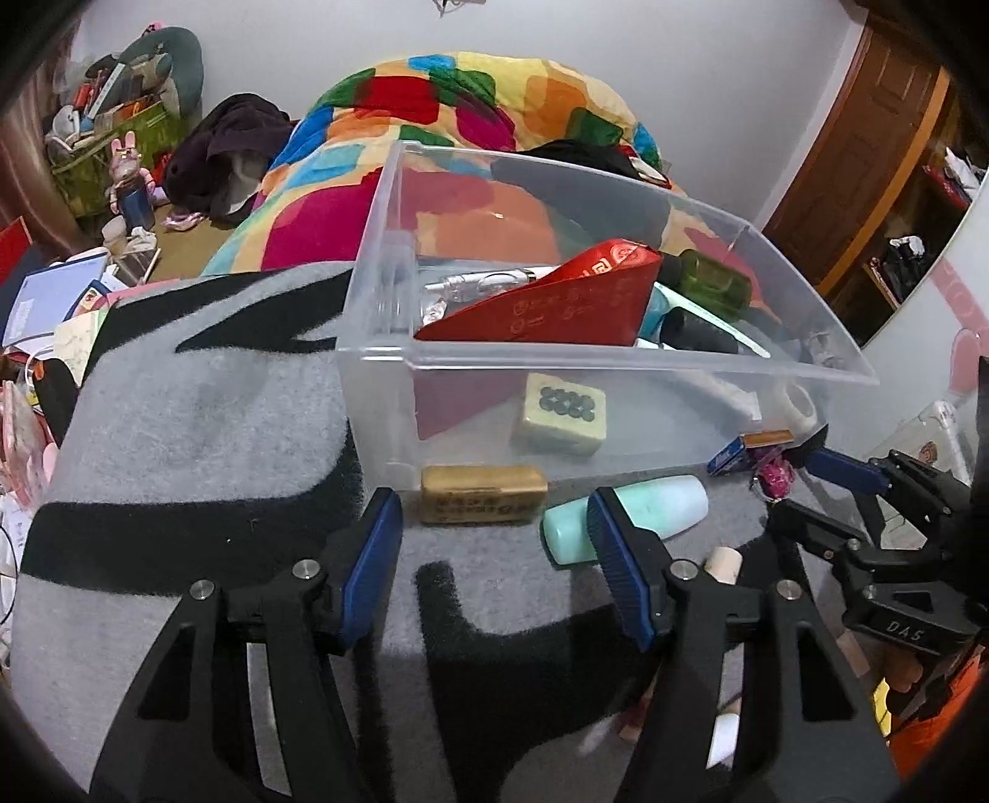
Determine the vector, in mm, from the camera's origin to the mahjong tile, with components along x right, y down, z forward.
(18, 4, 102)

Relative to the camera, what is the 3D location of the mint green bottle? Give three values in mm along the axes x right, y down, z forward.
(64, 41, 130)

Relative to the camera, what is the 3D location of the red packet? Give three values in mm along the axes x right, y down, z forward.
(23, -35, 135)

